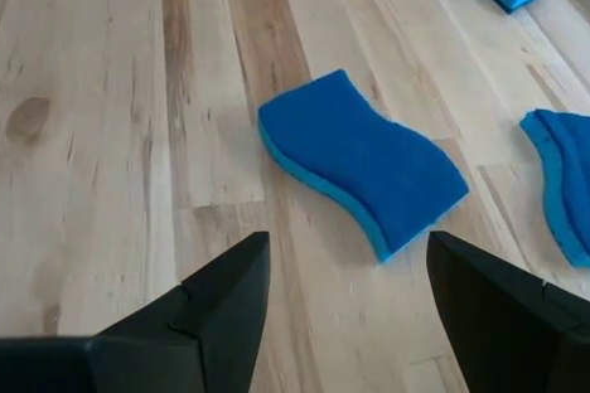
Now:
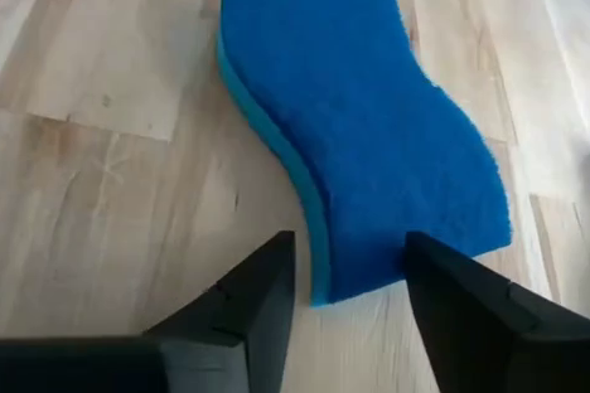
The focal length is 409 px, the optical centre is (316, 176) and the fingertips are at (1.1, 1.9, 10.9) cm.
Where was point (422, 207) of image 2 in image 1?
[411, 194]
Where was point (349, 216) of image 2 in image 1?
[383, 211]
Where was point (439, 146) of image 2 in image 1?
[410, 158]
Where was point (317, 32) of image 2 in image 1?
[323, 117]
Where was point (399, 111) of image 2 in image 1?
[383, 146]
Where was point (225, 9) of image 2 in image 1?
[270, 122]
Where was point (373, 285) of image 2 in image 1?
[405, 241]
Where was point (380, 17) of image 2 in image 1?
[348, 97]
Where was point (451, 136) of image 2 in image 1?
[415, 150]
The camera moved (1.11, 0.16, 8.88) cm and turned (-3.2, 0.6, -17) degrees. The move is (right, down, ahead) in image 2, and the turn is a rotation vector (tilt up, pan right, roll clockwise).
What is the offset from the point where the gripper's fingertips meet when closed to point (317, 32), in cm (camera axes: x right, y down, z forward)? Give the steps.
Same point in image 1: (323, 117)
Lens distortion: small
Without the rotation = (323, 117) rotated by (3.2, -0.6, 17) degrees = (339, 98)
Parallax in y = 98 - 32 = 66 px
Pixels from centre = 98 - 176 = -78 px
Depth = (focal length * move down - pixels from centre * move ahead) / parallax = (409 * 0.16 - (-78) * 8.88) / 66 = (65.44 - (-692.64)) / 66 = 758.08 / 66 = 11.5 cm
Right of the camera = (x - centre x) * depth / focal length = (317 - 316) * 11.5 / 409 = 0.0 cm
Down from the camera = (y - centre y) * depth / focal length = (32 - 176) * 11.5 / 409 = -4.0 cm
Offset = (right, down, depth) - fingertips = (0.0, -4.0, 11.5) - (1.1, 1.9, 10.9) = (-1.1, -5.9, 0.6) cm
Is that point where the fingertips would close? no
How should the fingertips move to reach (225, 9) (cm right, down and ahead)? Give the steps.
Same point in image 1: (270, 122)
Lens distortion: small
Without the rotation = (270, 122) rotated by (3.2, -0.6, 17) degrees = (287, 87)
Parallax in y = 87 - 9 = 78 px
Pixels from centre = 87 - 176 = -89 px
Depth = (focal length * move down - pixels from centre * move ahead) / parallax = (409 * 0.16 - (-89) * 8.88) / 78 = (65.44 - (-790.32)) / 78 = 855.76 / 78 = 11.0 cm
Right of the camera = (x - centre x) * depth / focal length = (225 - 316) * 11.0 / 409 = -2.4 cm
Down from the camera = (y - centre y) * depth / focal length = (9 - 176) * 11.0 / 409 = -4.5 cm
Offset = (right, down, depth) - fingertips = (-2.4, -4.5, 11.0) - (1.1, 1.9, 10.9) = (-3.5, -6.4, 0.1) cm
Is that point where the fingertips would close? no
